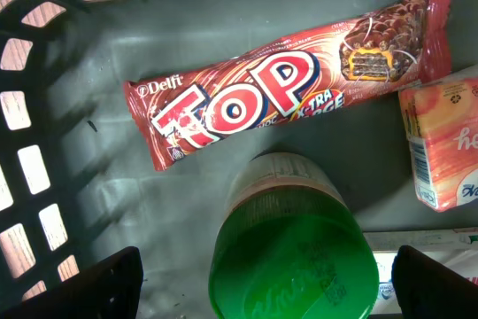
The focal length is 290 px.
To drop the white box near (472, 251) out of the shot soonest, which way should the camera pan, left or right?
Left
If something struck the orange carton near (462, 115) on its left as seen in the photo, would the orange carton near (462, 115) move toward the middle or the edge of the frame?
The edge
